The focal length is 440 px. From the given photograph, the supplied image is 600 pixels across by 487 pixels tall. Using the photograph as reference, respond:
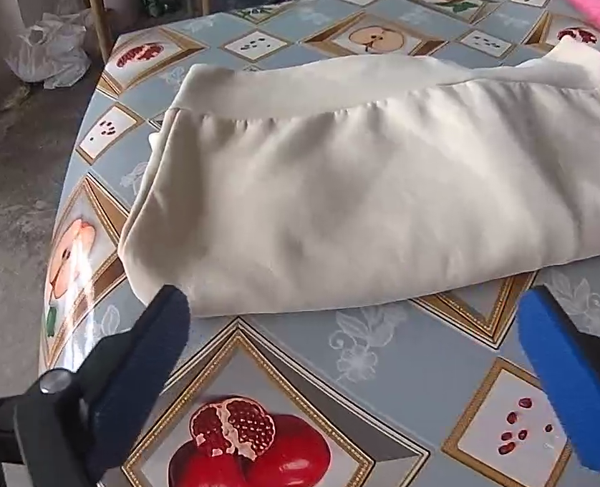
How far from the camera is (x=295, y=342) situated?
25.0cm

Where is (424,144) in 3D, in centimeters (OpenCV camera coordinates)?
(9.0, -7.1, 30.1)

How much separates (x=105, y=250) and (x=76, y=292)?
0.123 ft

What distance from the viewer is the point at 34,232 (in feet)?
2.99

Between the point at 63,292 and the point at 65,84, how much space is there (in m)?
1.33

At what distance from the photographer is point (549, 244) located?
0.24 metres

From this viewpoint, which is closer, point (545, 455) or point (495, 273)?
point (545, 455)

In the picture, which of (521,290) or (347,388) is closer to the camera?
(347,388)

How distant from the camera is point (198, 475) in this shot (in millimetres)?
201

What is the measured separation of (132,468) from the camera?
202mm

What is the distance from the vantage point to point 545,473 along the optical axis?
18.6 centimetres

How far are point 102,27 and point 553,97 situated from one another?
49.99 inches

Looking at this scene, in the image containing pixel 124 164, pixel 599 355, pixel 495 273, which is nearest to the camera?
pixel 599 355

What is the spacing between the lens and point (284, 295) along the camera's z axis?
237 mm

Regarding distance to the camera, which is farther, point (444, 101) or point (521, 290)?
point (444, 101)

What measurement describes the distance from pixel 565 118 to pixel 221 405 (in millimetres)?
343

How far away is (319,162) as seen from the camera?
0.30m

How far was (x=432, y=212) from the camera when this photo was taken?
0.26 metres

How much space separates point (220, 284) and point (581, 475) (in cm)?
22.6

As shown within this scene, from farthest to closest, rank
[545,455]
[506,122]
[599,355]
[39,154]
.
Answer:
[39,154], [506,122], [545,455], [599,355]

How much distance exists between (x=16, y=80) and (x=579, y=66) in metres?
1.70

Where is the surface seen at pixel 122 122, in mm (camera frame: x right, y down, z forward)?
(-174, -110, 388)

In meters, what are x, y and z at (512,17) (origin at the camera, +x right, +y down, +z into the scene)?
(0.310, -0.326, 0.528)
